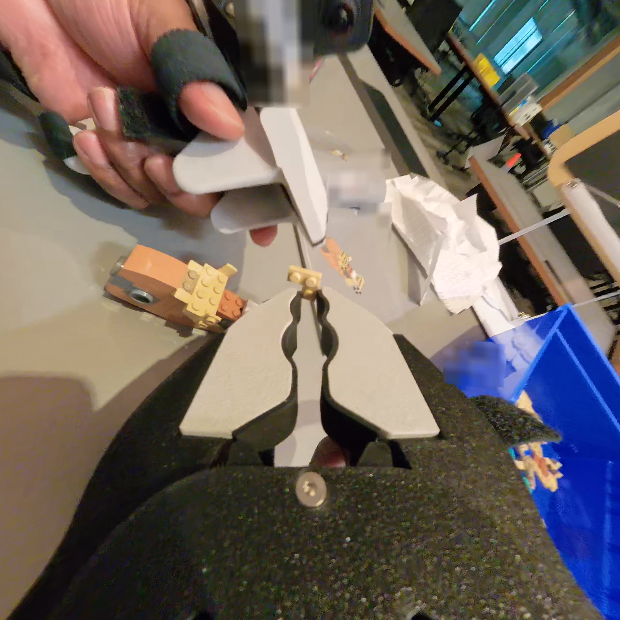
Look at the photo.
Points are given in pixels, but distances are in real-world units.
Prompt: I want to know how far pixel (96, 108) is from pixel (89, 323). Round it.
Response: Looks like 4 inches.

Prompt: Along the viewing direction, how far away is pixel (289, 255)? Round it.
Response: Maybe 10 inches.

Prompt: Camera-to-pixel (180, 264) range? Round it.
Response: That's 6 inches.

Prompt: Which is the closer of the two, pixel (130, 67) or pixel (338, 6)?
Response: Pixel (130, 67), it seems.

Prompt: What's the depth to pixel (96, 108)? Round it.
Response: It's 5 inches away.

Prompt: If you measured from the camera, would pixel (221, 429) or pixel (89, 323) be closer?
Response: Should be pixel (221, 429).

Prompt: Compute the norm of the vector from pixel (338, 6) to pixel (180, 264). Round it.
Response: Best guess: 7 inches.

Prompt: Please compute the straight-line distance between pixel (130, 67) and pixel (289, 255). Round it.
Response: About 6 inches apart.

